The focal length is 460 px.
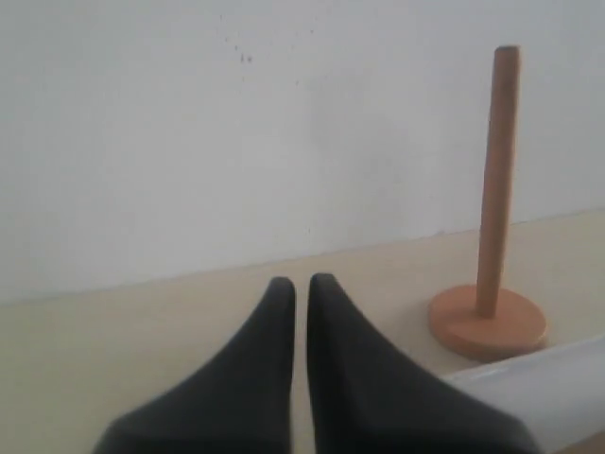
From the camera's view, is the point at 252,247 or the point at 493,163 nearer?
the point at 493,163

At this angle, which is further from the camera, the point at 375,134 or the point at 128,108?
the point at 375,134

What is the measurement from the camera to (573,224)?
2.558ft

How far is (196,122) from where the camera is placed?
644 millimetres

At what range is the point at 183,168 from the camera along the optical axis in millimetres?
666

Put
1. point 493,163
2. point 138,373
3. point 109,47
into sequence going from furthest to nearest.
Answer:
point 109,47 > point 138,373 > point 493,163

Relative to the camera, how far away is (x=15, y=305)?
70.1cm

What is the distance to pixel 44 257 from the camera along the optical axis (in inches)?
26.73

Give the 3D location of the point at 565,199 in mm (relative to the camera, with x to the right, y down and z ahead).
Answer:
(457, -12, 811)

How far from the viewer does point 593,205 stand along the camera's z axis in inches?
32.56

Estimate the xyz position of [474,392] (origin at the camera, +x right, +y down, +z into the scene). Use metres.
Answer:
(0.168, 0.181, 0.455)

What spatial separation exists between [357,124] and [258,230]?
8.73 inches

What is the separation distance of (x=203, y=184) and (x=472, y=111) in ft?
1.384

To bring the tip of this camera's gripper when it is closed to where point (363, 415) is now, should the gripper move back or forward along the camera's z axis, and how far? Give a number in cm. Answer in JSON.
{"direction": "back", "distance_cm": 6.2}

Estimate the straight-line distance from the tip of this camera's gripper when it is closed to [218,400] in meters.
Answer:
0.059

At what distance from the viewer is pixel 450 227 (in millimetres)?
790

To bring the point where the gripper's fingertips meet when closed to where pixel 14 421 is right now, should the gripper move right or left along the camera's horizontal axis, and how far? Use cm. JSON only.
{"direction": "left", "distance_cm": 29.4}

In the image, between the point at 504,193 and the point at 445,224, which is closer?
the point at 504,193

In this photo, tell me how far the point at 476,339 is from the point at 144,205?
1.550 ft

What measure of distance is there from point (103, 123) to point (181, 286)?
0.261 metres

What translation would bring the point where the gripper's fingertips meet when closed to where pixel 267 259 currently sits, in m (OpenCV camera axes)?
(-0.056, 0.055, 0.629)

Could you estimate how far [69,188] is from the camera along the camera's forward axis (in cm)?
64.7

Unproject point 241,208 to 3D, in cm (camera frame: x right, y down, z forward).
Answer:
(-9.0, 0.4, 70.6)

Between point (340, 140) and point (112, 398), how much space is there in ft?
1.456

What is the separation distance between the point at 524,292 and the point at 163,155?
519 millimetres

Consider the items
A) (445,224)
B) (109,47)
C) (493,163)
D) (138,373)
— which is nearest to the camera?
(493,163)

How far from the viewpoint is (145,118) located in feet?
2.065
